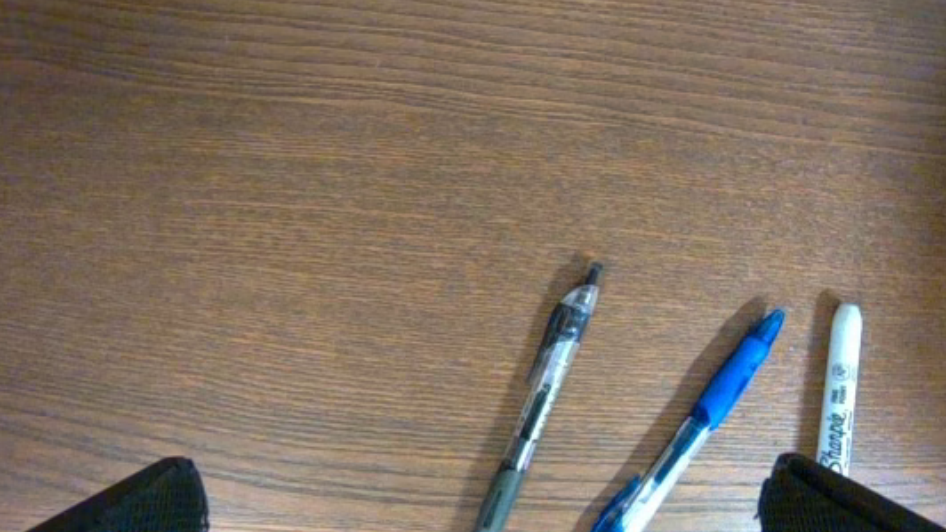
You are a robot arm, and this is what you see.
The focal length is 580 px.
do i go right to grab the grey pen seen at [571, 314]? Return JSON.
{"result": true}

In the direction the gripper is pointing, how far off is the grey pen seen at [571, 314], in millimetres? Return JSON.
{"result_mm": 133}

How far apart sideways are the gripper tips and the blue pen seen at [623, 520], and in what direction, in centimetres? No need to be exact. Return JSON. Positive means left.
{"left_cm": -5}

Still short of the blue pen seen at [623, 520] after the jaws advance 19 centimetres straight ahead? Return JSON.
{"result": false}

